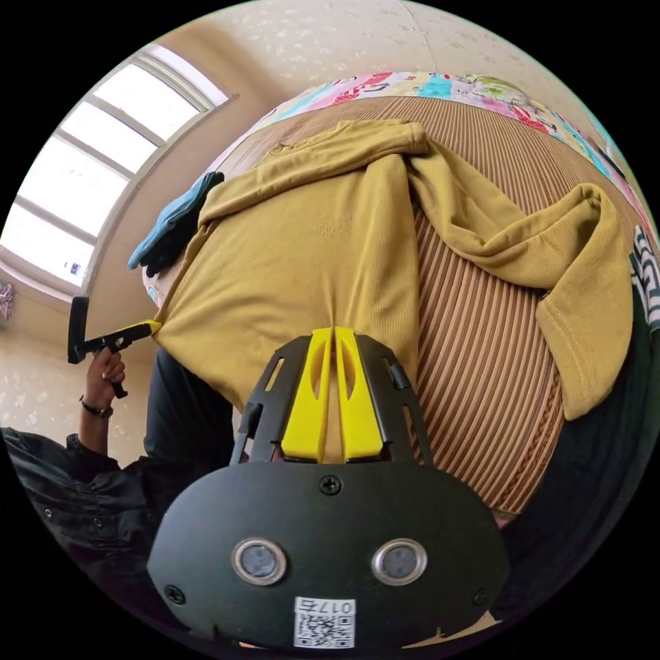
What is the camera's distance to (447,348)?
5.54 inches

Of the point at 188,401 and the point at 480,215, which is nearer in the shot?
the point at 480,215

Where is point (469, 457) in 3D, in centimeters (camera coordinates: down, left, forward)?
(9.8, -11.5, 11.2)

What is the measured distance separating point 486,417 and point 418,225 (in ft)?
0.633

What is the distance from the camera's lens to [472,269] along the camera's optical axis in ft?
0.474

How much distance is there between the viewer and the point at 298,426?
2.62 inches

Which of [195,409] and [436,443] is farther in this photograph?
[195,409]

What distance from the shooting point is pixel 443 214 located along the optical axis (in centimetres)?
14.7

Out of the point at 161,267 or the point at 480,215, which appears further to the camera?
the point at 161,267

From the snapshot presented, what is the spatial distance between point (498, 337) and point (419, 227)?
0.132 metres

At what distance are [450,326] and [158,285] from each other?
0.646 m

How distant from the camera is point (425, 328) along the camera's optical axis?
15.0 cm

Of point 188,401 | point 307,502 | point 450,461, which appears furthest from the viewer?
point 188,401

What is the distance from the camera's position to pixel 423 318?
15.2 cm

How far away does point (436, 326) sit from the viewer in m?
0.147

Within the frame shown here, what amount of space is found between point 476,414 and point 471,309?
8.8cm

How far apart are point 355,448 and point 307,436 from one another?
17mm

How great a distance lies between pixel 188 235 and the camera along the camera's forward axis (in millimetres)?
366

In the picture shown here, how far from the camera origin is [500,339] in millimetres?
124

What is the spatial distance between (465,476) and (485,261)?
0.185m

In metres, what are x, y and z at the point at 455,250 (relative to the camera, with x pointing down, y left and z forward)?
(-0.081, -0.122, 0.150)

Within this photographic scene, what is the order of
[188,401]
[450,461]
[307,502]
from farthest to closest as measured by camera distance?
[188,401], [450,461], [307,502]

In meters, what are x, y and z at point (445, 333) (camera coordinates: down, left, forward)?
(-0.002, -0.098, 0.143)
